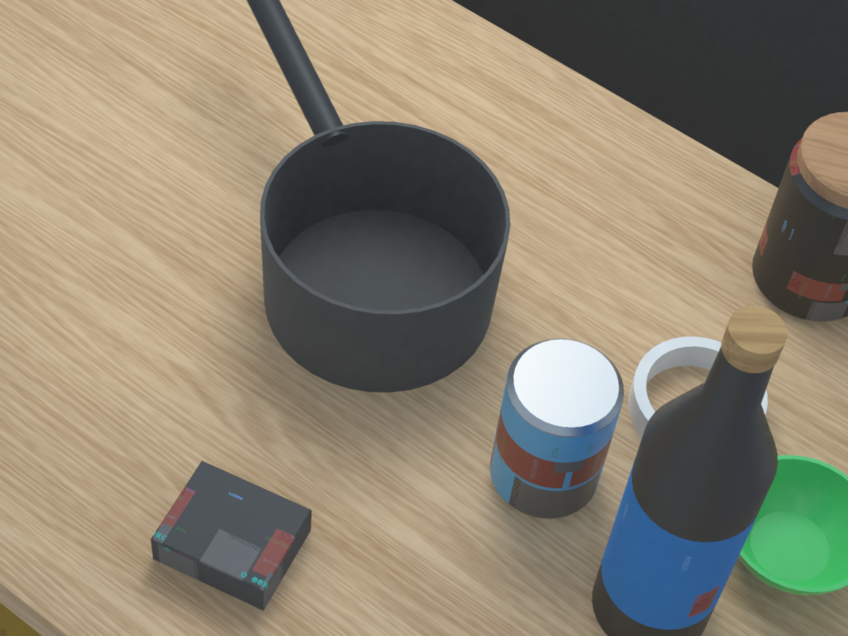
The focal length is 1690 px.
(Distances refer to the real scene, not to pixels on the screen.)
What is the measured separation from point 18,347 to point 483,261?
13.20 inches

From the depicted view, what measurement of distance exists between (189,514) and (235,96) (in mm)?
393

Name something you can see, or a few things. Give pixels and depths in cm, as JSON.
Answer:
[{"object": "bowl", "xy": [801, 529], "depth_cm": 112.7}, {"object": "pot", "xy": [375, 240], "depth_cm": 124.7}]

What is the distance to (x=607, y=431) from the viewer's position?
1051 millimetres

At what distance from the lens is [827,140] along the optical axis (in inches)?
45.42

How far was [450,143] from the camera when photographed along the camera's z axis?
1190mm

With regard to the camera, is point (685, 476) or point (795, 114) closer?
point (685, 476)

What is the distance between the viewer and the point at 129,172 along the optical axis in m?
1.274

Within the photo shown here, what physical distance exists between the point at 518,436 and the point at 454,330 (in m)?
0.109

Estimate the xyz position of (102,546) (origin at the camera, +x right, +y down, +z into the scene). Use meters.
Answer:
(-0.207, 0.147, 1.086)

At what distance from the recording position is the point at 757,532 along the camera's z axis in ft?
3.684

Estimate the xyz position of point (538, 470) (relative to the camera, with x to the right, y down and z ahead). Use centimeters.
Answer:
(7.3, 9.7, 107.2)

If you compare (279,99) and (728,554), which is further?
(279,99)

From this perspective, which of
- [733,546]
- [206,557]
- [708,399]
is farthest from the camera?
[206,557]

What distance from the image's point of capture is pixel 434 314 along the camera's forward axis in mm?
1107

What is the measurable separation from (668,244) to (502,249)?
19.0cm

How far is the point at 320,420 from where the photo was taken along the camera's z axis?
1.155 metres

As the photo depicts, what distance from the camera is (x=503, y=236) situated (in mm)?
1157
